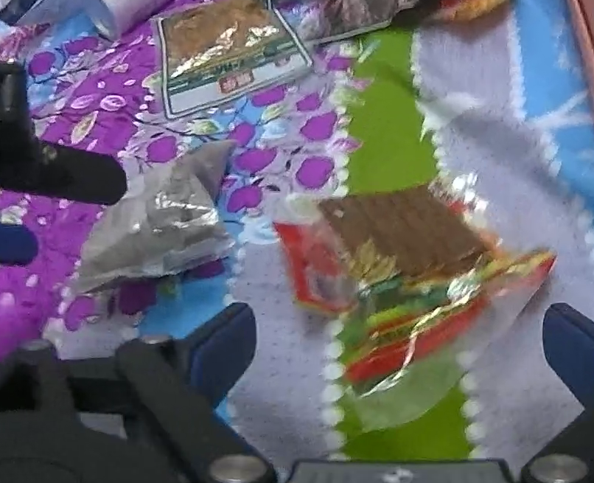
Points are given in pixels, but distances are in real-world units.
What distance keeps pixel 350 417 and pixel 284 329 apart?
4.7 centimetres

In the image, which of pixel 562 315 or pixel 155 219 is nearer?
pixel 562 315

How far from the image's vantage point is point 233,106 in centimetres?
32.8

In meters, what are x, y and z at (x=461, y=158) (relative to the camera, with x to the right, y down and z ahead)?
(0.078, -0.039, 0.251)

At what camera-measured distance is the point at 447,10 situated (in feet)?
1.013

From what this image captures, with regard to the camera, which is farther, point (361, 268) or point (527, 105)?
point (527, 105)

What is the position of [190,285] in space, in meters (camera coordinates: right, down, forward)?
(-0.048, 0.020, 0.244)

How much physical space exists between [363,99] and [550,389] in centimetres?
18.6

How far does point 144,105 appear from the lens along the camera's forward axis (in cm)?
35.2

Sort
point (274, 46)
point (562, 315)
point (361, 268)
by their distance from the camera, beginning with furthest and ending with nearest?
point (274, 46), point (361, 268), point (562, 315)

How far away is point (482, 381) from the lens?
0.591 feet

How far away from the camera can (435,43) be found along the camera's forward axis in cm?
30.3

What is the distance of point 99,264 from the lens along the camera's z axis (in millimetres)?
230

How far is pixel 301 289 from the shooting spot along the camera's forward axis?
0.216 metres

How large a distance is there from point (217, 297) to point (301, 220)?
1.98 inches

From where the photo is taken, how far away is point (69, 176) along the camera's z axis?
16.9 cm

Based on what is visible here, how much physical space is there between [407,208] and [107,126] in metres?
0.215

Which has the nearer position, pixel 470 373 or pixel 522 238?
pixel 470 373

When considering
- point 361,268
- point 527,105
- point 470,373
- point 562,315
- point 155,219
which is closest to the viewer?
point 562,315

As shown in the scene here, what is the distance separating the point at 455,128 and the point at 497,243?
0.077 metres

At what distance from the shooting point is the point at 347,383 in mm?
195

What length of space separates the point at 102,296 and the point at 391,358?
0.471ft

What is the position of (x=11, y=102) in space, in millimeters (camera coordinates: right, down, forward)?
(-73, -32, 122)
